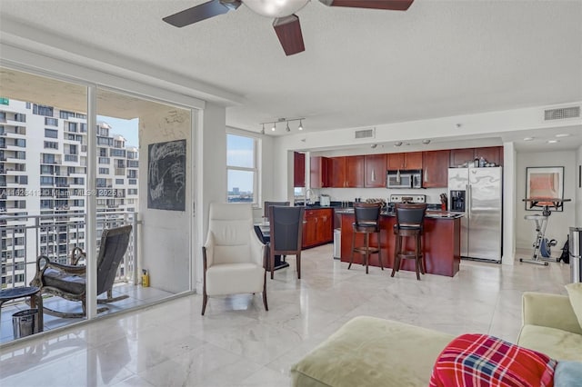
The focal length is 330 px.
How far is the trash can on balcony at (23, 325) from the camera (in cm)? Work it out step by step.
Endpoints: (25, 309), (25, 336)
Physical size: about 23.4 cm
Size in pixels = 336 - 309 = 27 px
Depth = focal length * physical size / size in pixels = 330 * 23.4 / 27 = 286.0 cm
